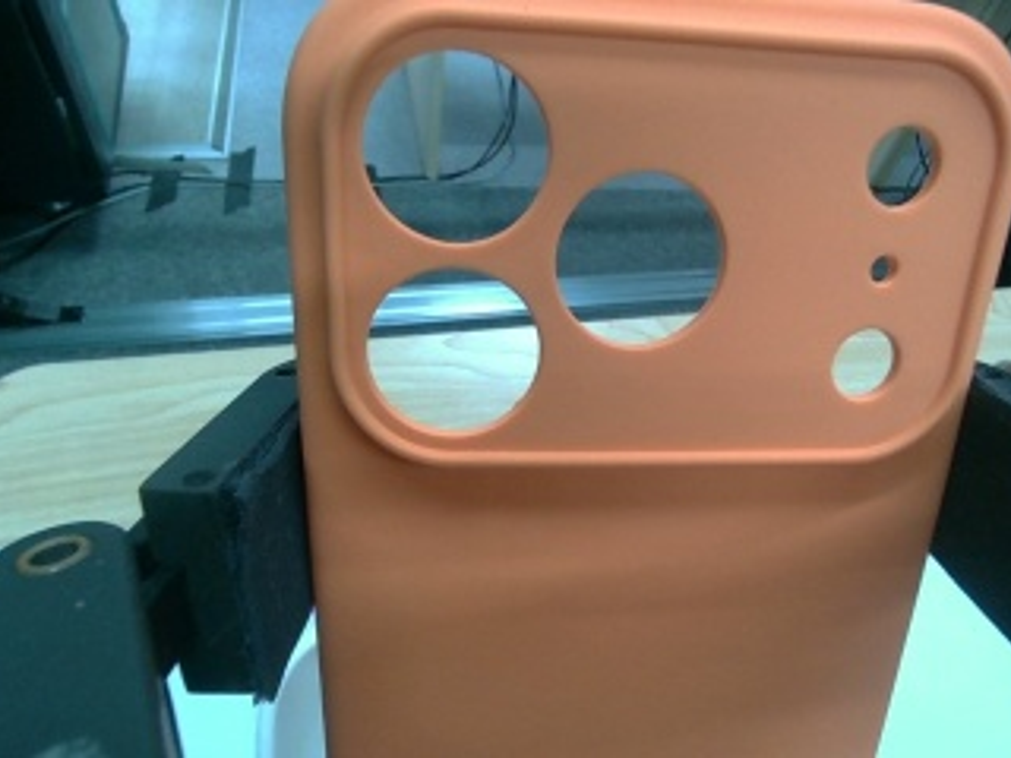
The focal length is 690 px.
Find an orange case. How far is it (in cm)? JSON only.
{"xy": [620, 570], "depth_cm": 8.3}
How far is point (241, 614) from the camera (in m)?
0.068
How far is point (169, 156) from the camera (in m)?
1.410
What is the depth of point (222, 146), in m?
1.463
